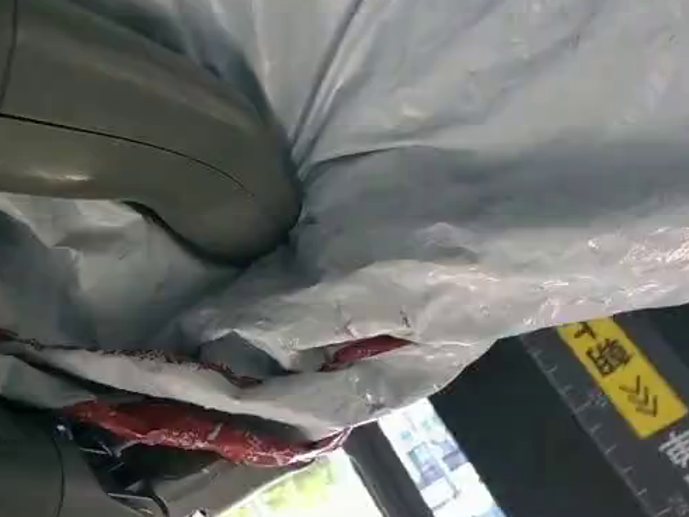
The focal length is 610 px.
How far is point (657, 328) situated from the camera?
11.73 inches

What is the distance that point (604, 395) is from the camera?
29.4 cm

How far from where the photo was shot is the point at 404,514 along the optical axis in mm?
2859

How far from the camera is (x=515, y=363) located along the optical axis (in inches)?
12.21

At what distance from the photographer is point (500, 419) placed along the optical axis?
1.003ft

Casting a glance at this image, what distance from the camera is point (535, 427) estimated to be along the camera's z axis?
0.983 ft

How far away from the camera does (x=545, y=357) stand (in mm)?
307

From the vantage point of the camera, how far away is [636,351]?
0.296 meters
